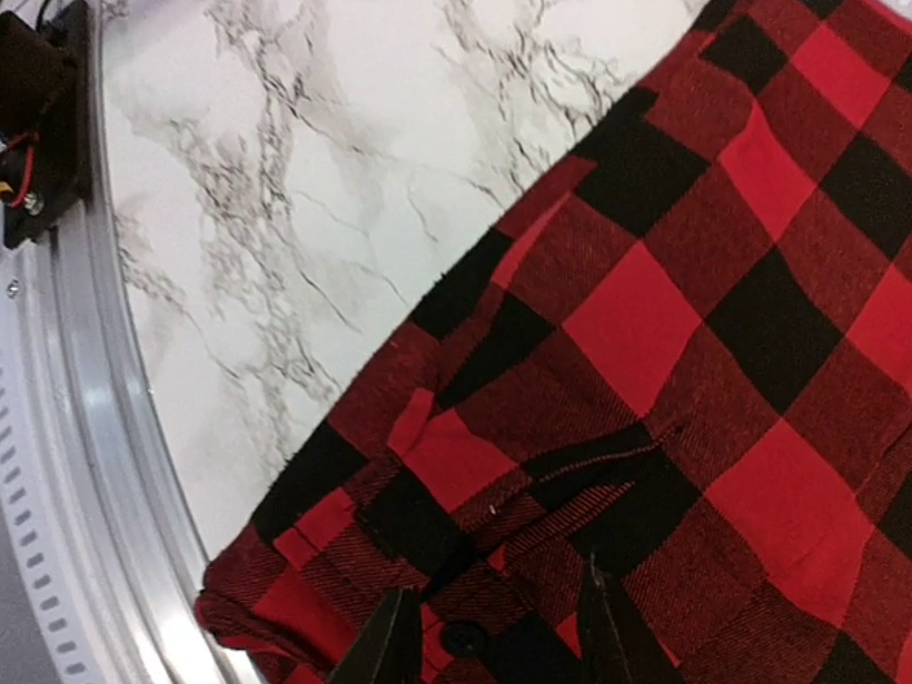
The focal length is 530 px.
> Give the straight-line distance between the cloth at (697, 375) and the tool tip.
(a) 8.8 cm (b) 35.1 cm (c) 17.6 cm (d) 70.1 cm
a
